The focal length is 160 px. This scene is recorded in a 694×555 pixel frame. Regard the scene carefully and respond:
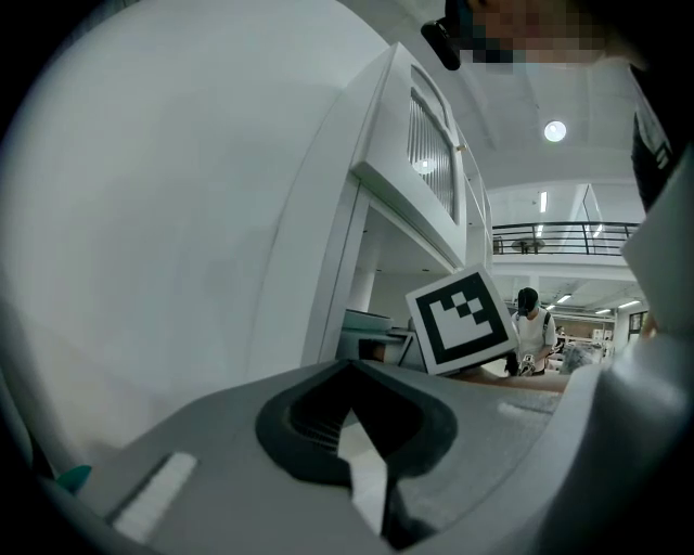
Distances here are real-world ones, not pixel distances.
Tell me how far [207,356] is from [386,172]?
0.37 meters

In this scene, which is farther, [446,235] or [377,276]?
[377,276]

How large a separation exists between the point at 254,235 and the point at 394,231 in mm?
233

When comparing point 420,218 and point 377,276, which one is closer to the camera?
point 420,218

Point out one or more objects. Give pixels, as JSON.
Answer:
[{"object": "person", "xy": [531, 324]}]

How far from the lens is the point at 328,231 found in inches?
4.69

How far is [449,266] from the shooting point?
26.8 centimetres

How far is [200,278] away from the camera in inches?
8.30

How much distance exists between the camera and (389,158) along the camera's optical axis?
0.13 meters

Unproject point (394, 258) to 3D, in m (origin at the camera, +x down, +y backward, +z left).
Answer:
(-0.035, -0.282, -0.081)

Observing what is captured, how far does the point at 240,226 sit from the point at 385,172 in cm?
24.7

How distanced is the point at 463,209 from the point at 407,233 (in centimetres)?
22.2

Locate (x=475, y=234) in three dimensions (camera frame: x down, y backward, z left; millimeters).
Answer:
(-185, -582, -541)

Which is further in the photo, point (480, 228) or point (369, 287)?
point (480, 228)

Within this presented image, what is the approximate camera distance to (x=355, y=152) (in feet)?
0.40

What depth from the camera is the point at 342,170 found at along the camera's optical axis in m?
0.13

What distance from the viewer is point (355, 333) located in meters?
0.15

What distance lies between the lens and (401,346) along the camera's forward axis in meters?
0.13
